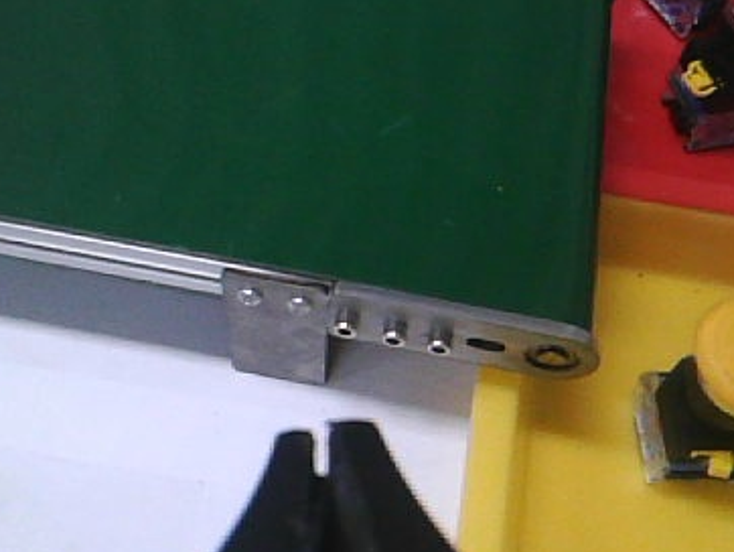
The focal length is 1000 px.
[request] Camera-to-pixel [475, 287] range in millimetres? Just the number.
[reply] 299
[request] Camera-to-pixel [534, 161] range in millimetres? Just the number.
[reply] 322
[request] Camera-to-pixel [684, 179] range in millimetres? Just the number.
[reply] 368
